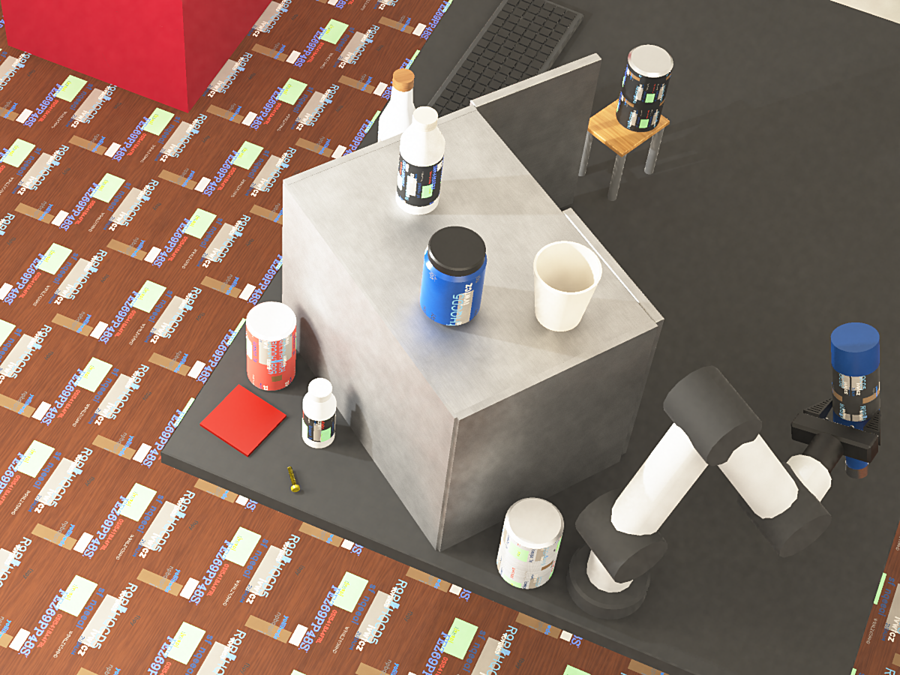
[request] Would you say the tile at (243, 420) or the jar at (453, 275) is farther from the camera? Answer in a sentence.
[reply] Ranking the tile at (243, 420) and the jar at (453, 275) by depth, the farther comes out as the tile.
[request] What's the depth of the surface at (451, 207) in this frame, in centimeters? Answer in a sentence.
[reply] From the lens, the surface at (451, 207) is about 225 centimetres away.
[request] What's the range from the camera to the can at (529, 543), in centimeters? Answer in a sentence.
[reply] As far as I can tell, the can at (529, 543) is 219 centimetres from the camera.
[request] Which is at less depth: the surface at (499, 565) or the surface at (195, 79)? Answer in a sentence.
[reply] The surface at (499, 565) and the surface at (195, 79) differ in depth, and the closer of them is the surface at (499, 565).
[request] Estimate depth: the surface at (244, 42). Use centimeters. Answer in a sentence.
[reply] The photo places the surface at (244, 42) at a depth of 384 centimetres.
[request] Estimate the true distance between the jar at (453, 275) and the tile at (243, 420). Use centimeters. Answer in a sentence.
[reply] A straight line from the jar at (453, 275) to the tile at (243, 420) would be 47 centimetres long.
